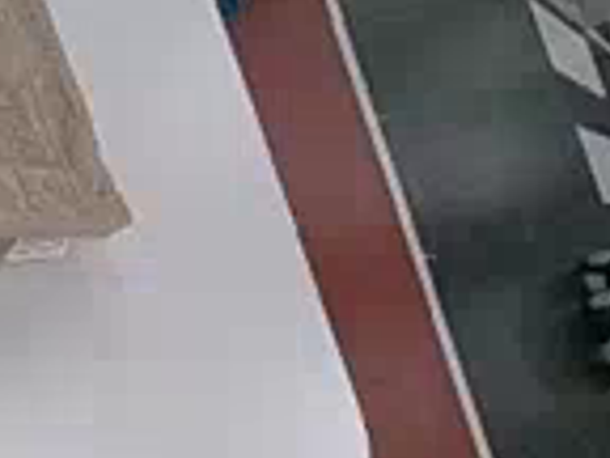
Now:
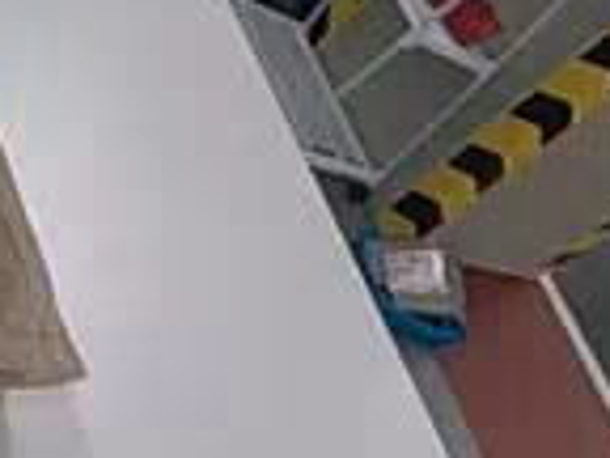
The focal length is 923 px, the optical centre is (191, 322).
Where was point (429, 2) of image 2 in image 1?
out of view
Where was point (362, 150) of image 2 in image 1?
out of view
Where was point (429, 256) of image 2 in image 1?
out of view
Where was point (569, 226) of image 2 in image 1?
out of view
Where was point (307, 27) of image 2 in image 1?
out of view
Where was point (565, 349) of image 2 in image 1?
[330, 44]
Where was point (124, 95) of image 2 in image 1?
out of view
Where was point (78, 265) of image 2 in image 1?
out of view
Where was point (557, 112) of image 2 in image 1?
out of view
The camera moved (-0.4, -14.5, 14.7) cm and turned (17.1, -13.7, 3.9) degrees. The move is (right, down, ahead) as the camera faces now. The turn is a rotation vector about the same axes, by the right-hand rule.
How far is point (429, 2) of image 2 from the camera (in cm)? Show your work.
Match in image 1: out of view, so can't triangulate
Estimated depth ≈ 200.1 cm
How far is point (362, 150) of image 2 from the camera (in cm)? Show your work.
Match in image 1: out of view, so can't triangulate
Estimated depth ≈ 237.4 cm
